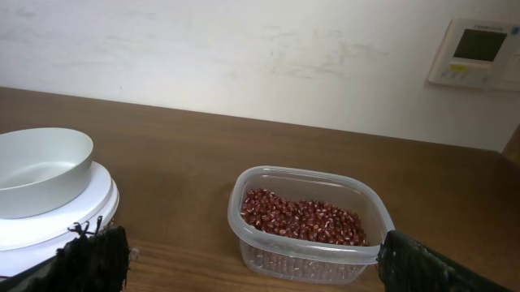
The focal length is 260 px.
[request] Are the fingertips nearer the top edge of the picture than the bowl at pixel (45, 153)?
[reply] No
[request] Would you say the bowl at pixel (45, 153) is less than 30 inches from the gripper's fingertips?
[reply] Yes
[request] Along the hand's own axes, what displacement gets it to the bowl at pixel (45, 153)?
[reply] 10.3 inches to the left; 2.8 inches down; 8.4 inches forward
